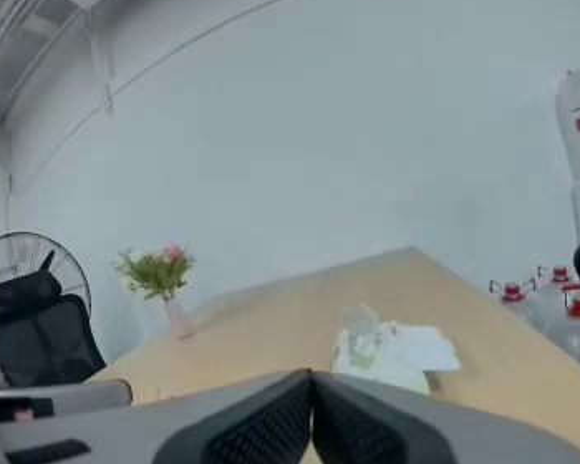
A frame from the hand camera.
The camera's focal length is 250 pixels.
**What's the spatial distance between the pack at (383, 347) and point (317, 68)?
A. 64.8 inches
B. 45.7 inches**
B

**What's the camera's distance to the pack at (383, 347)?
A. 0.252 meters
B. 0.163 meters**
A

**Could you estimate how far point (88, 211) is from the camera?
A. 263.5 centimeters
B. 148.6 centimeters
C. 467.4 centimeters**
B

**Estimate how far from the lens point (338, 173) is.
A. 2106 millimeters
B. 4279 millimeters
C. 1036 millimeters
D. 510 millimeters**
C

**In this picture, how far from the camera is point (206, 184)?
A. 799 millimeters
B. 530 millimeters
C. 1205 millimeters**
C

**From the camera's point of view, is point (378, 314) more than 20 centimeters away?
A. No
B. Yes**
B

